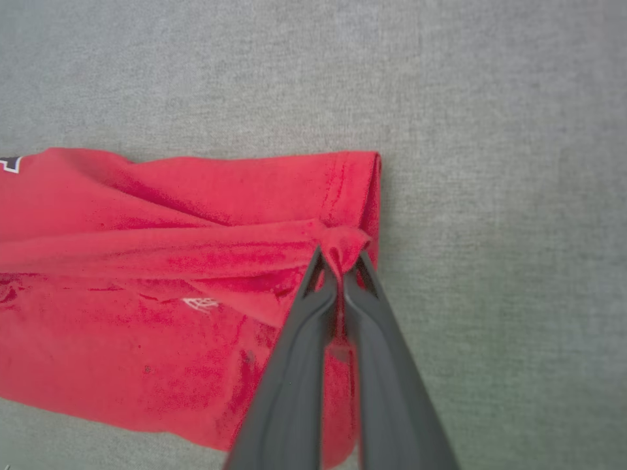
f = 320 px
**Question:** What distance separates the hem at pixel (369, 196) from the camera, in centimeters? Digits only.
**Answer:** 13.3

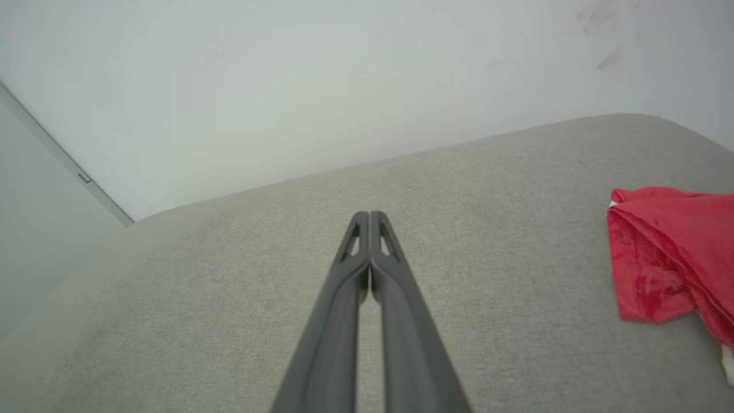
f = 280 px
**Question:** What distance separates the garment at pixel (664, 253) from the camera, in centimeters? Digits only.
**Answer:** 18.7

